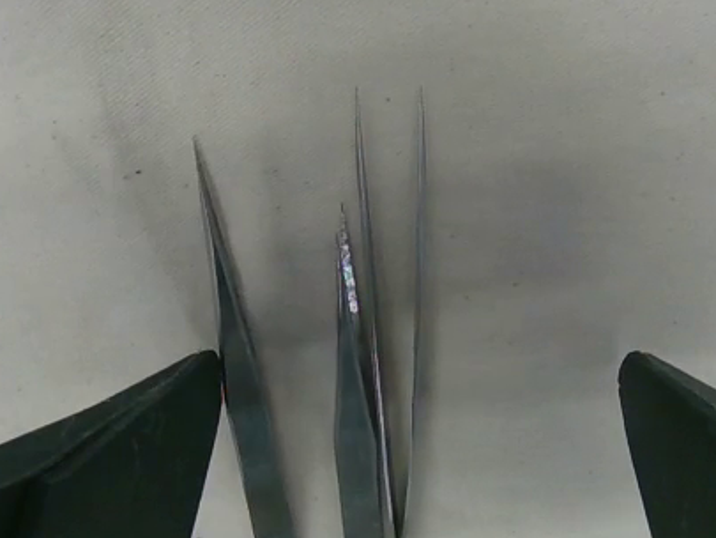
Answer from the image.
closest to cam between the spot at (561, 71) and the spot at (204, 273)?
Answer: Pretty sure it's the spot at (561, 71).
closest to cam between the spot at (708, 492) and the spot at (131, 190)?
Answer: Pretty sure it's the spot at (708, 492).
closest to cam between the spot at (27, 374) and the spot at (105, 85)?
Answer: Pretty sure it's the spot at (105, 85).
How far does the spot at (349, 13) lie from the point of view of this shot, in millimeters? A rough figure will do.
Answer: Depth: 133 mm.
